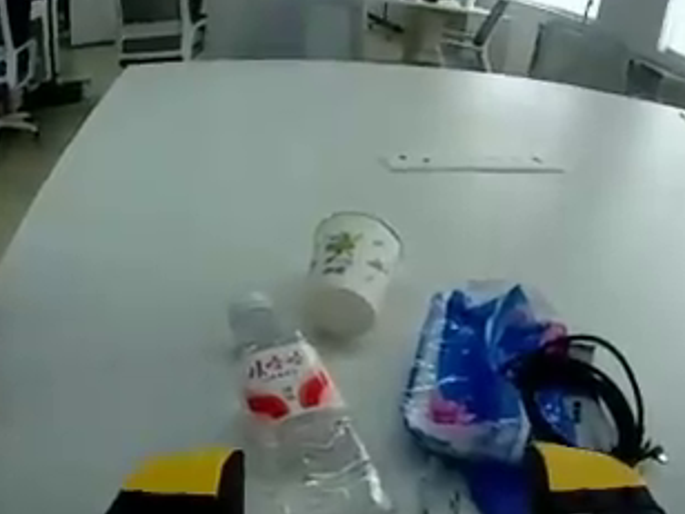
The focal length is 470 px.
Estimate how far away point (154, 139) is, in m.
0.600
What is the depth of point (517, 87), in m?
1.149
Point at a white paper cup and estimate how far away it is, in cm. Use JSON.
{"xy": [354, 245], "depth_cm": 34.5}
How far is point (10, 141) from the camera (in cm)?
222.9
